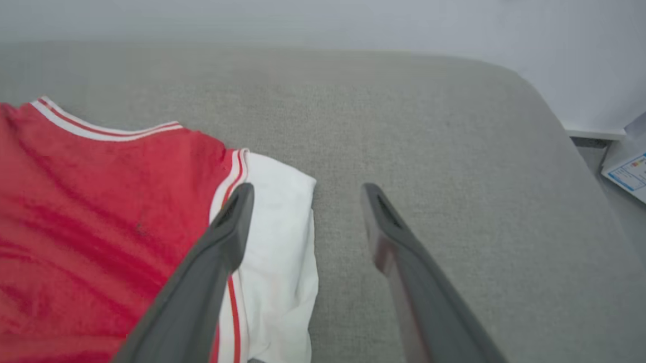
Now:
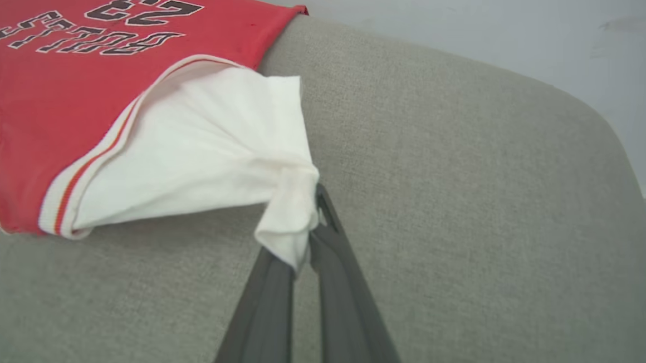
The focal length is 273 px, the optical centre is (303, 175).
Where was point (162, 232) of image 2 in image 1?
hidden
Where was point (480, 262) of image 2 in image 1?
[452, 214]
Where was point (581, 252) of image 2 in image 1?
[526, 186]
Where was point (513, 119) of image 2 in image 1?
[449, 95]
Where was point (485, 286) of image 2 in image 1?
[461, 231]
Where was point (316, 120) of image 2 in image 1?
[292, 135]
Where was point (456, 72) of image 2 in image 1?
[394, 67]
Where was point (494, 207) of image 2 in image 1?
[451, 169]
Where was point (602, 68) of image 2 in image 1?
[512, 32]
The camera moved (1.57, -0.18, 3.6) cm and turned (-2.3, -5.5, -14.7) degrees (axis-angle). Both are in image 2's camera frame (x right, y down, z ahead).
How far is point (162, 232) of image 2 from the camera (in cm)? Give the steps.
Match in image 1: hidden, so can't triangulate
Depth by eye ≈ 17.1 cm
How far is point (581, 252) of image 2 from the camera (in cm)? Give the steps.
Match in image 1: (526, 186)
Lens distortion: too large to triangulate
Depth by eye ≈ 19.9 cm
